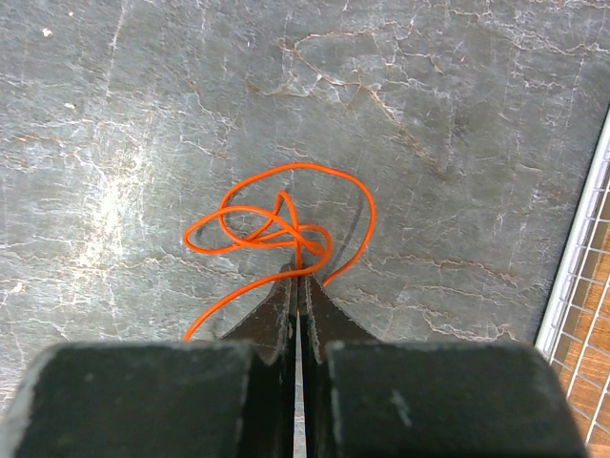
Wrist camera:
Pixel [193, 309] is at a depth of 0.154 m.
Pixel [495, 338] is at a depth of 0.173 m.
Pixel [282, 163] is at a depth of 0.149 m.
Pixel [561, 361] is at a depth of 0.163 m.
